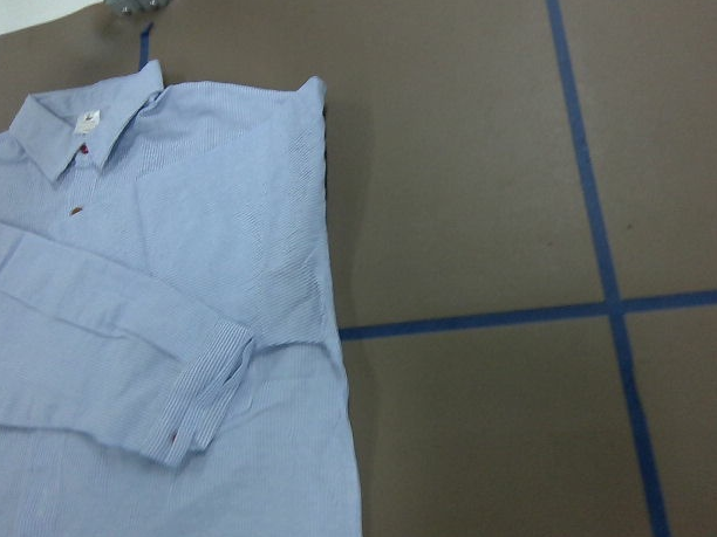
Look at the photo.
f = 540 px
**Question:** Which of the surface at 197,64 and the surface at 519,217 is at the greater distance from the camera?
**Answer:** The surface at 197,64

**Question:** Taking depth into account, what's the distance between the surface at 559,166 and the surface at 197,64?
**Answer:** 36.1 centimeters

**Question:** Tell me the distance from the viewpoint to the surface at 282,513.
**Answer:** 37.9 centimeters

**Question:** Judging from the image, how far is the surface at 282,513 from the surface at 519,217?
**Answer:** 27.2 centimeters

**Question:** Tell me how far into the scene the surface at 320,459 sits, measured from the camera.
**Answer:** 38.4 centimeters

**Question:** please estimate depth for the surface at 384,352
**Answer:** 39.8 centimeters

